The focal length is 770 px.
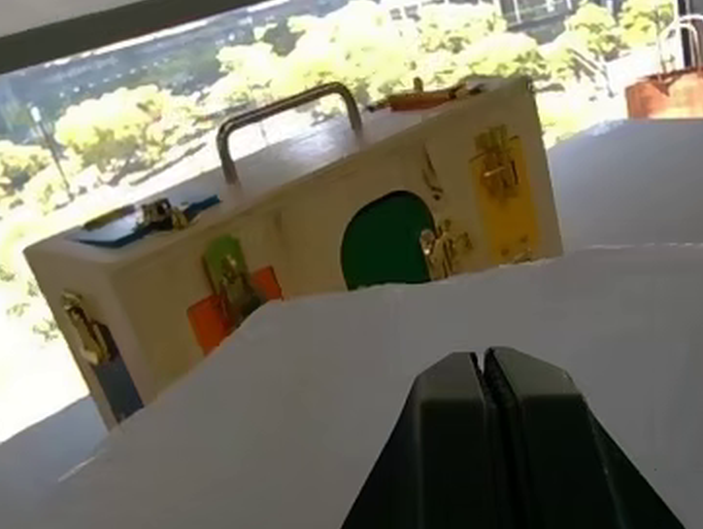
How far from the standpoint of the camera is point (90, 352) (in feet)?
1.325

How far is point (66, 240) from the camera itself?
41.2 cm

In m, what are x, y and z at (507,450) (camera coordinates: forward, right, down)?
(0.070, 0.015, 0.017)

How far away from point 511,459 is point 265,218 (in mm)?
325

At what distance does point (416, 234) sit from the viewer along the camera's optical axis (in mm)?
447

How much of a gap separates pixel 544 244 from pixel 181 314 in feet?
0.883

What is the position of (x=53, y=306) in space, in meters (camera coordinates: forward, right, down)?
(0.410, -0.156, 0.022)

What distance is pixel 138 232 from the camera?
1.224ft

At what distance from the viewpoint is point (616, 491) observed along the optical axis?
6.6 centimetres

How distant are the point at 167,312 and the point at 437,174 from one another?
0.608ft

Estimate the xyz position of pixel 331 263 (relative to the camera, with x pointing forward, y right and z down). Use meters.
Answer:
(0.408, -0.011, 0.000)

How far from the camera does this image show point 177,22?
2.552ft

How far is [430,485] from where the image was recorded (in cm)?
6.6

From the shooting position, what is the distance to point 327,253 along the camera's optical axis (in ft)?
1.335

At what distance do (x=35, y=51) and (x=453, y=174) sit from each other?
0.455m

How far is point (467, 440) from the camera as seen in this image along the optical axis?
0.070 meters
